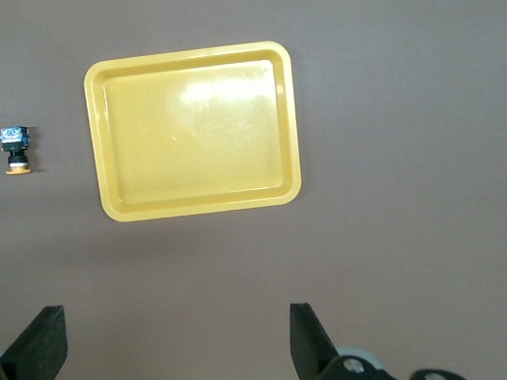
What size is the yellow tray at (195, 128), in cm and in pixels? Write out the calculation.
Actual size ≈ 33.1 cm
Opposite edges: (94, 143), (294, 120)
Size in the image = √((294 - 94)² + (143 - 120)²) = 201 px
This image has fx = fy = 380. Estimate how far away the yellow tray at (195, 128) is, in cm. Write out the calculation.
Depth = focal length · actual size / size in the image = 380 · 33.1 / 201 = 62.6 cm
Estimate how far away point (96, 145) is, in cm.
63.1
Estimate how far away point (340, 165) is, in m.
0.646
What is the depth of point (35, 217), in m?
0.671
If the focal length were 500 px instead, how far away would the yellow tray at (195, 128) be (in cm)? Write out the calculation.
Depth = focal length · actual size / size in the image = 500 · 33.1 / 201 = 82.3 cm
